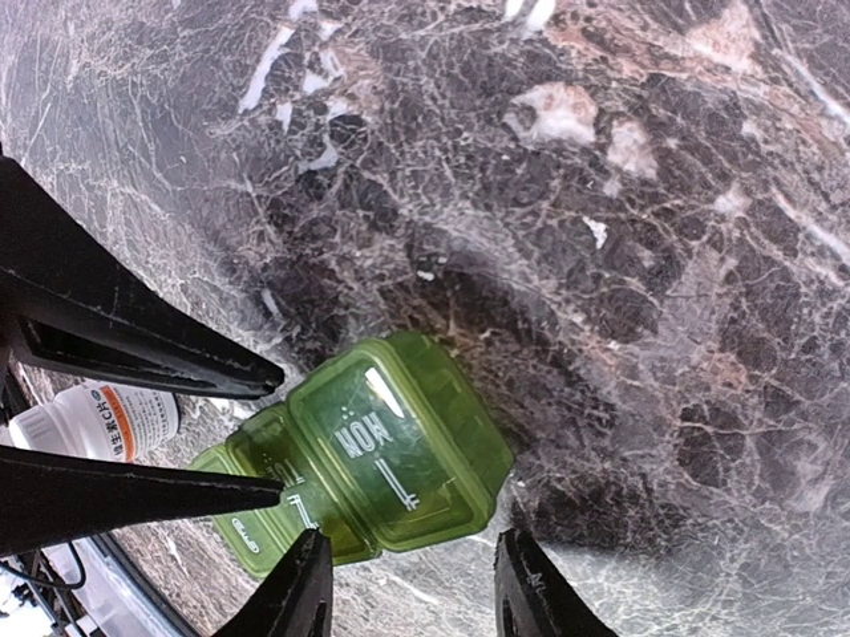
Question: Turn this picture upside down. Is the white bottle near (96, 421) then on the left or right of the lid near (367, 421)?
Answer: right

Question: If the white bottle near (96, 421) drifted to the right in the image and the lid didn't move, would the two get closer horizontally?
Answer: yes

